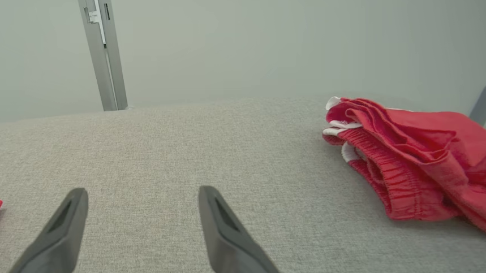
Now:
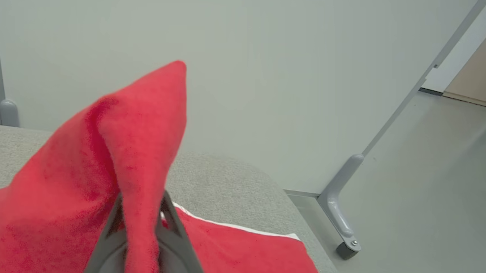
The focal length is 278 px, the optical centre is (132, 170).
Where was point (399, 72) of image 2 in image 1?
out of view
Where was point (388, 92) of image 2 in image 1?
out of view
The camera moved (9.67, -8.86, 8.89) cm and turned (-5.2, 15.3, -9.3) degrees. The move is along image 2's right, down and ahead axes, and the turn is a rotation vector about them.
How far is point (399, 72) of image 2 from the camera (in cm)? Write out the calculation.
Same point in image 1: out of view, so can't triangulate
Estimated depth ≈ 56.9 cm
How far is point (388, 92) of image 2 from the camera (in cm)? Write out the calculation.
Same point in image 1: out of view, so can't triangulate
Estimated depth ≈ 60.0 cm
